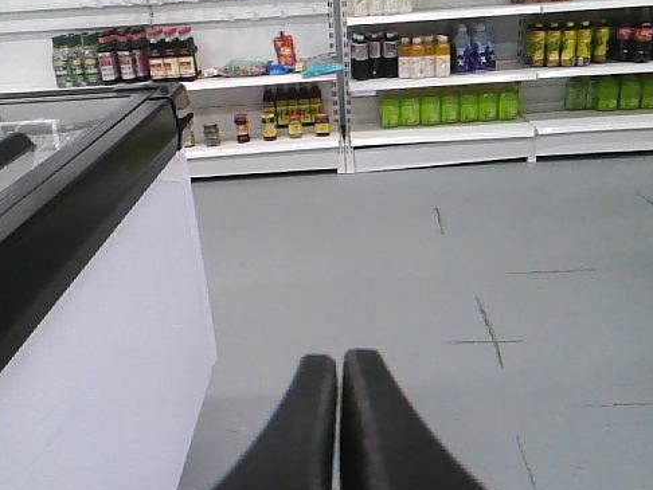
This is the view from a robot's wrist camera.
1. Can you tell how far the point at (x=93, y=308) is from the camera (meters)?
0.669 meters
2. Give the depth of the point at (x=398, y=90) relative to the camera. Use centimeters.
322.5 centimeters
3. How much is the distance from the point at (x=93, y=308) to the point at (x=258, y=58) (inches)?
112.9 inches
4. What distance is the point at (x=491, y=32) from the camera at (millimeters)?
3244 millimeters
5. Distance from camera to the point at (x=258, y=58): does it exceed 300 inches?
No
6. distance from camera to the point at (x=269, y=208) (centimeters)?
280.9 centimeters
